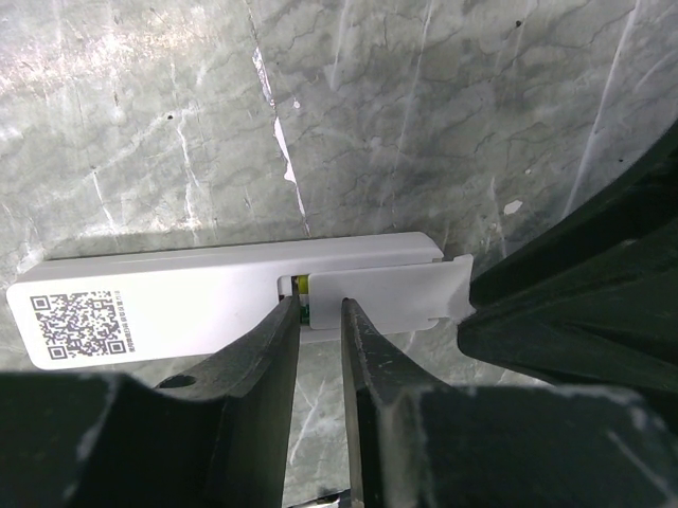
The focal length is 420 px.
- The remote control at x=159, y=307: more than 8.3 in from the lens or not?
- no
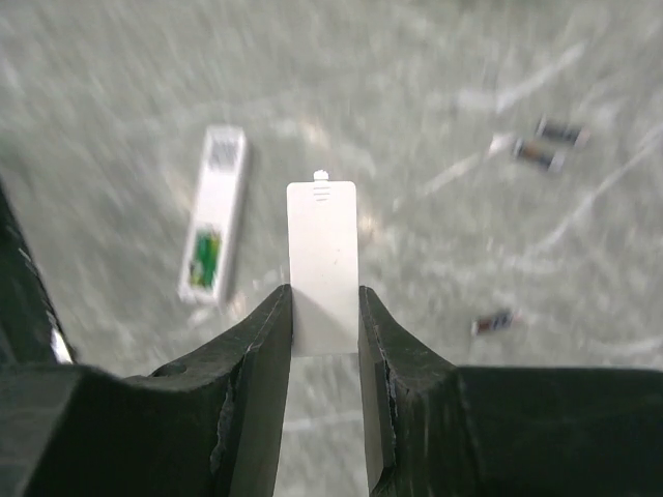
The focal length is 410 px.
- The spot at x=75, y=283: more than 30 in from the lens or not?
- no
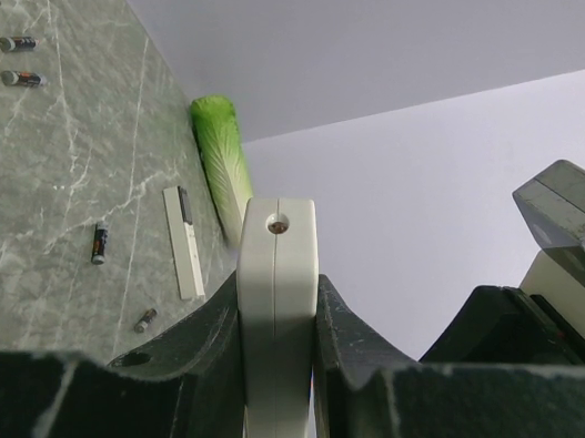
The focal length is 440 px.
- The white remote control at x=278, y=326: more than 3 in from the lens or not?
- yes
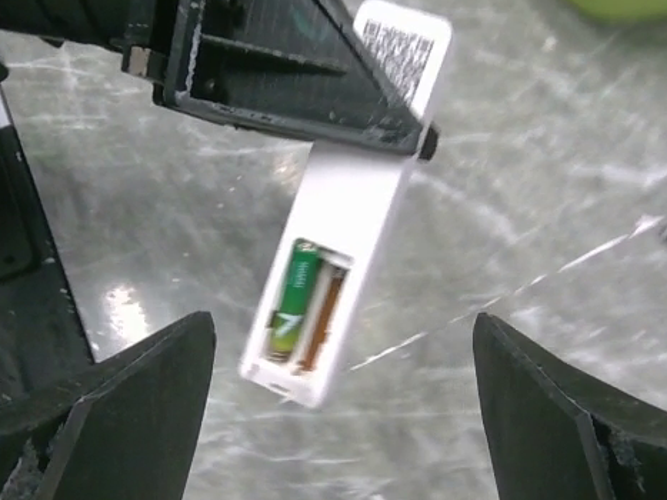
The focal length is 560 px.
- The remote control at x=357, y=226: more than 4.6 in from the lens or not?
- yes
